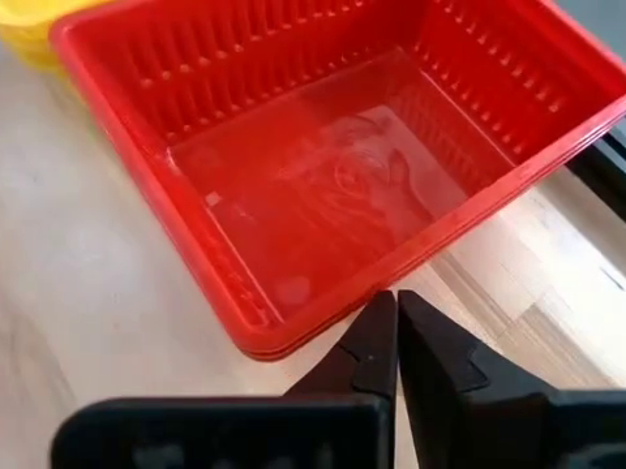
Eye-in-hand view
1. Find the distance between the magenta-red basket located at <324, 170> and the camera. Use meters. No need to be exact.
0.19 meters
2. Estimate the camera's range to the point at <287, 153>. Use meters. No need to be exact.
0.19 meters
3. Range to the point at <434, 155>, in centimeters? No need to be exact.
20 centimeters
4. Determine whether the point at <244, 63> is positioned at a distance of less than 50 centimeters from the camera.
Yes
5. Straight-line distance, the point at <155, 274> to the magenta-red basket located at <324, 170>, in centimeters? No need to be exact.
8 centimeters
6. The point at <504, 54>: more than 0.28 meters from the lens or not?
No
